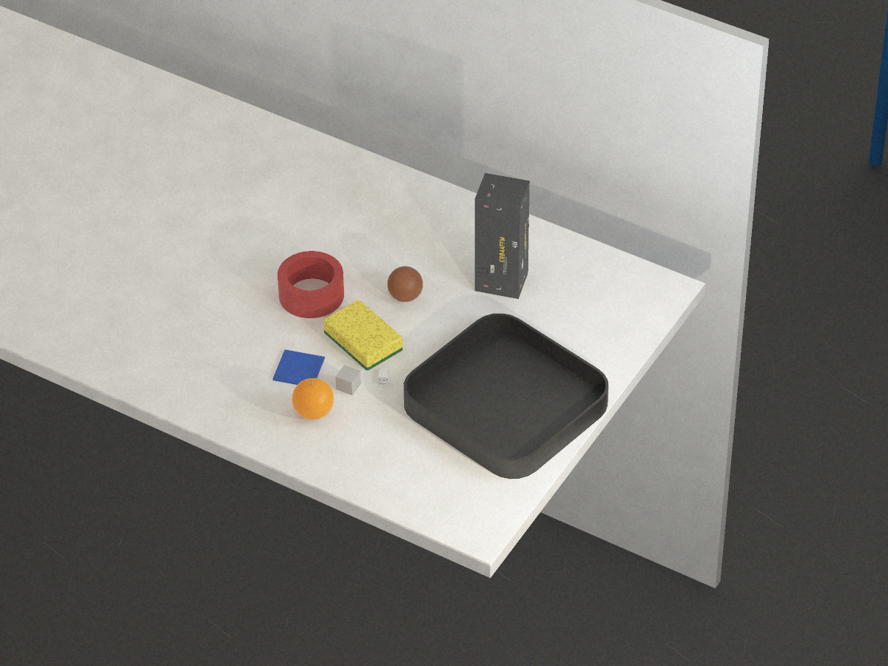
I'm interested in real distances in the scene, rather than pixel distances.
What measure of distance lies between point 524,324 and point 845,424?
1.29m

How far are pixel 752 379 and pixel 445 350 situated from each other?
4.452 ft

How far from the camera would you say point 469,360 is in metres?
4.60

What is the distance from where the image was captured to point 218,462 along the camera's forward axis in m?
5.64

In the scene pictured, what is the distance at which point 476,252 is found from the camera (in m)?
4.65

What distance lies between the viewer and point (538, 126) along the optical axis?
488.4cm

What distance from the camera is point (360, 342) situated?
180.74 inches

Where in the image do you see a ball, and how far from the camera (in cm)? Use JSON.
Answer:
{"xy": [405, 283], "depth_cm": 465.4}

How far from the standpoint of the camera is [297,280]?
4725mm

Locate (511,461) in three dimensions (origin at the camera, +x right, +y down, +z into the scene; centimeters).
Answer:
(10.1, 19.1, 439.9)

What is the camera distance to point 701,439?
16.957 ft

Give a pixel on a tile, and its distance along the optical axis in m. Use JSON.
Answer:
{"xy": [297, 367], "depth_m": 4.589}

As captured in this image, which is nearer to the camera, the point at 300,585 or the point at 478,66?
the point at 478,66

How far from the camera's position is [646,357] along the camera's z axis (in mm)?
4603

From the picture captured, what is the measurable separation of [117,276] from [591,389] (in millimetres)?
794

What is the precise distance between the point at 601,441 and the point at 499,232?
0.82 meters

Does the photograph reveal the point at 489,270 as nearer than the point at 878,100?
Yes

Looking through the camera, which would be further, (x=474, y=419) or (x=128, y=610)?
(x=128, y=610)

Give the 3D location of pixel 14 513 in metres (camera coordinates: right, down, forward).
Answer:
(-0.806, 0.339, 5.556)
